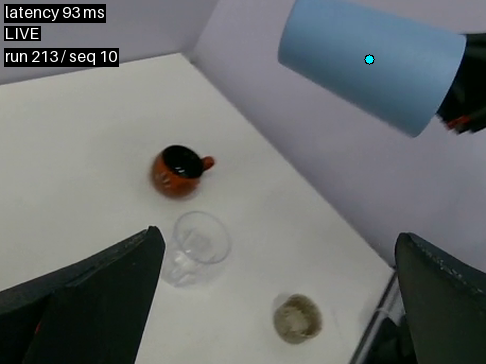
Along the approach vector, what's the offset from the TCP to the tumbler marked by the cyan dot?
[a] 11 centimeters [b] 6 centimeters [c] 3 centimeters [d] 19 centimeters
[d] 19 centimeters
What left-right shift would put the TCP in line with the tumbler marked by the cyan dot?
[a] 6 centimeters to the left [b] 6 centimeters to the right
[b] 6 centimeters to the right
